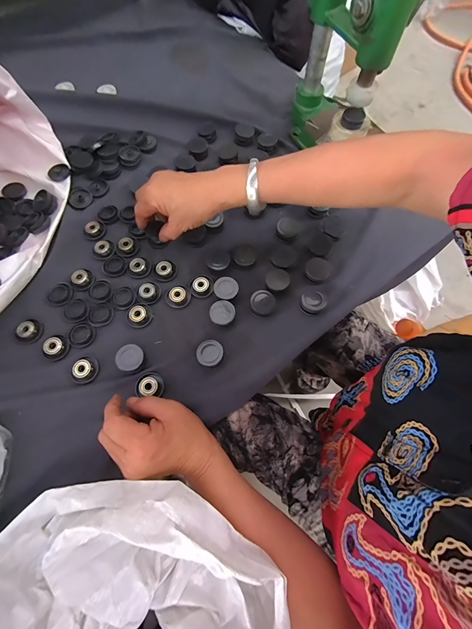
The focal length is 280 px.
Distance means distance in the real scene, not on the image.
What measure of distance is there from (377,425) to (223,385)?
0.571 ft

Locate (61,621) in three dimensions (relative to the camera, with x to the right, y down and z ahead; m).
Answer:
(-0.138, 0.242, 0.224)

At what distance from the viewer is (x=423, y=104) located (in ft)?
4.059

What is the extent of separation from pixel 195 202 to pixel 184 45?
19.75 inches

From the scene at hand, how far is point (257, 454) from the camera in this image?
14.04 inches

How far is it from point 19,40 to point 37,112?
401 millimetres

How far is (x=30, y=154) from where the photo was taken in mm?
447

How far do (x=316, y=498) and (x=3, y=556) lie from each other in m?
0.329

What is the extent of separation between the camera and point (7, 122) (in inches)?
16.83

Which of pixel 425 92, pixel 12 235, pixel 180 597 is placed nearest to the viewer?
pixel 180 597

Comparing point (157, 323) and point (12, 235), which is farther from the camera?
point (12, 235)

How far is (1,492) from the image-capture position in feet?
0.979

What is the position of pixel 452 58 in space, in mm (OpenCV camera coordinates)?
(1063, -1258, 1391)

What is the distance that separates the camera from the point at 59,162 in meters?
0.451

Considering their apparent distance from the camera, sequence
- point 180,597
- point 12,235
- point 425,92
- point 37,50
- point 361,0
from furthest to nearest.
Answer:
point 425,92 > point 37,50 > point 12,235 > point 361,0 > point 180,597

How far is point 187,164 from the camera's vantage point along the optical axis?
0.464m

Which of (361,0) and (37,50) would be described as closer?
(361,0)

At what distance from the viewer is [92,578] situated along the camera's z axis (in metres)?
0.232

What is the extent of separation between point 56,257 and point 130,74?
448 millimetres

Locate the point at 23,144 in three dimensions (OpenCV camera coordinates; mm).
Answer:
(-332, -266, 443)

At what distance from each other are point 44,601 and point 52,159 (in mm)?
542

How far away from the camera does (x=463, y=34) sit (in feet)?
5.125

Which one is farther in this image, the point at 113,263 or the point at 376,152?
the point at 113,263
